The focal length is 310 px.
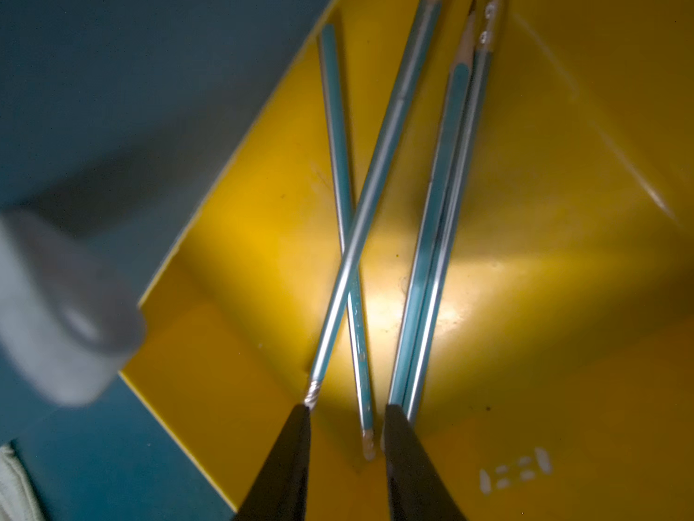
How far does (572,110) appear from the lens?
0.104 m

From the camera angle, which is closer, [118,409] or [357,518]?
[357,518]

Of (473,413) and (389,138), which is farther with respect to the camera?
(473,413)

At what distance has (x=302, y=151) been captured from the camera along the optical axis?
135 millimetres

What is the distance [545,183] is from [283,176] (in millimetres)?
103

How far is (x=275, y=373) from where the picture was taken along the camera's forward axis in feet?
0.558

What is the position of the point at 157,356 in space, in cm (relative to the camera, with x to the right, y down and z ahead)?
(-7.9, 3.7, 12.9)

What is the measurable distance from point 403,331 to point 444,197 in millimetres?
57

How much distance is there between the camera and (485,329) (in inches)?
5.27

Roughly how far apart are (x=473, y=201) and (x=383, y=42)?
0.064 metres

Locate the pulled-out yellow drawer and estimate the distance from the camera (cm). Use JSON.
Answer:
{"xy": [572, 276], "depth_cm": 11.8}

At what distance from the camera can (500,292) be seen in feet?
0.418

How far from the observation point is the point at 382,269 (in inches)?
5.48

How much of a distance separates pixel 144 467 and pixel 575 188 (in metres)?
0.333

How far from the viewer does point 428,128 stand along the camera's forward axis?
11.8 cm

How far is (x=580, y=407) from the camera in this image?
0.380ft

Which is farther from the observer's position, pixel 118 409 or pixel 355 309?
pixel 118 409

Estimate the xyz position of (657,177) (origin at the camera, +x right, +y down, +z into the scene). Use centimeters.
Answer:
(9.9, -2.5, 10.3)
